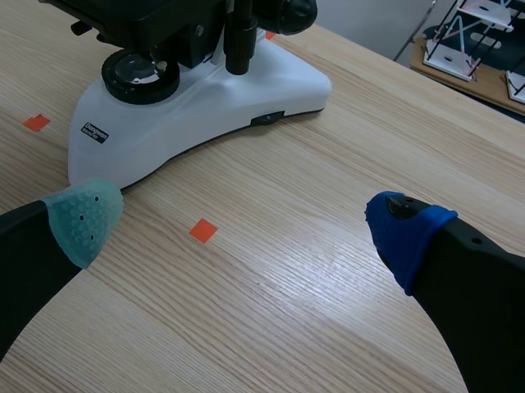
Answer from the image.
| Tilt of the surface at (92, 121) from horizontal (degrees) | 23° |
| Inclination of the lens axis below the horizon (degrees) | 59° |
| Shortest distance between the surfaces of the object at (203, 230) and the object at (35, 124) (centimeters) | 19.7 centimeters |
